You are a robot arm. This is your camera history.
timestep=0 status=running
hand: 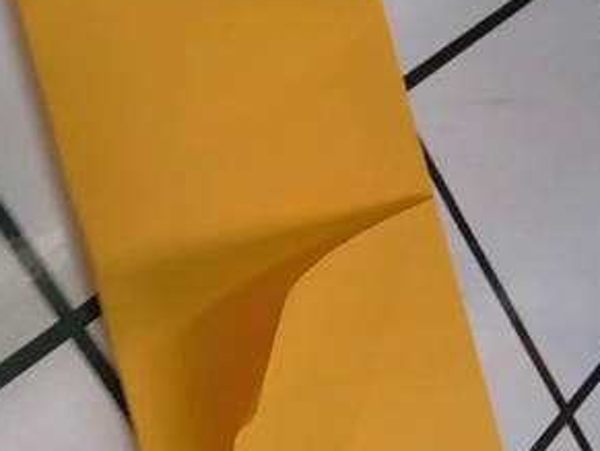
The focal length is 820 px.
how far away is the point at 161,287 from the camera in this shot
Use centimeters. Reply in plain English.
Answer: 16.4 cm or so.
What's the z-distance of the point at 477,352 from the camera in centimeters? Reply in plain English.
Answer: Close to 21.1 cm.
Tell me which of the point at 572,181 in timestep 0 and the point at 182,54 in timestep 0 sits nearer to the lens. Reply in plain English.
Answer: Going with the point at 182,54 in timestep 0.
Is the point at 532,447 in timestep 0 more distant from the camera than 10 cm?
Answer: yep
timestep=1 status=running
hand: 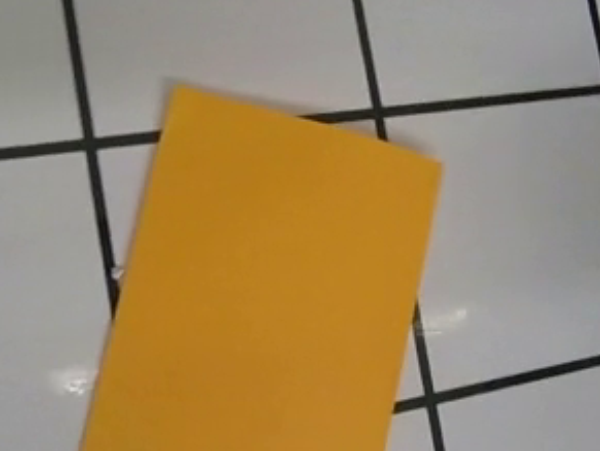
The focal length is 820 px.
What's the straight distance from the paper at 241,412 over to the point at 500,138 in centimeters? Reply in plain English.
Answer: It's about 13.6 cm.
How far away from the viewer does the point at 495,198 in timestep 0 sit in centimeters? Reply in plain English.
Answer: Estimated at 22.3 cm.
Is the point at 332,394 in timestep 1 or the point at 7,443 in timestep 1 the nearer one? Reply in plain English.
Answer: the point at 7,443 in timestep 1
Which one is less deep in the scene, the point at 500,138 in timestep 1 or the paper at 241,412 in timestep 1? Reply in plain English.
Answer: That would be the paper at 241,412 in timestep 1.
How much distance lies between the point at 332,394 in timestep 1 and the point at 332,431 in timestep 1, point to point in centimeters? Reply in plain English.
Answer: Roughly 1.2 cm.
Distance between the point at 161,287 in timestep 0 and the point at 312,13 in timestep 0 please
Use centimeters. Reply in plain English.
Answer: Looks like 7.8 cm.
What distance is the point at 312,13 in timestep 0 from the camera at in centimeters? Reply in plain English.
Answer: Around 19.7 cm.
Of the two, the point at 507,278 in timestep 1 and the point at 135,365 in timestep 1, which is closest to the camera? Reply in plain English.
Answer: Closer: the point at 135,365 in timestep 1
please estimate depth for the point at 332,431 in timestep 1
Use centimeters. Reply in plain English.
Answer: 26.5 cm, roughly.
